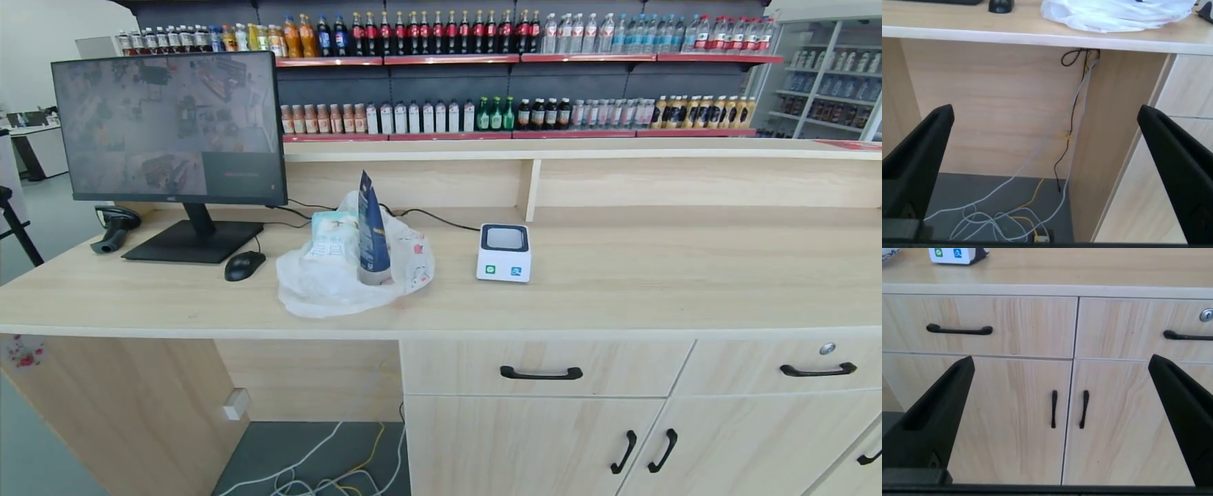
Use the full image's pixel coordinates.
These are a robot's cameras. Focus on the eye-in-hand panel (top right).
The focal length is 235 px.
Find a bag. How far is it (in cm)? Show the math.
Pixel: (1117, 6)
Opposite edges: (1040, 9), (1192, 9)
Size in the image = 1192 − 1040 = 152 px
Real size ≈ 27.2 cm
Distance from the camera = focal length × real size ÷ size in the image = 235 × 27.2 ÷ 152 = 42.1 cm
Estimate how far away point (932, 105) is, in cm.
106.3
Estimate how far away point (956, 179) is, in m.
1.305
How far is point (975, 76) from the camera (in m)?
0.956
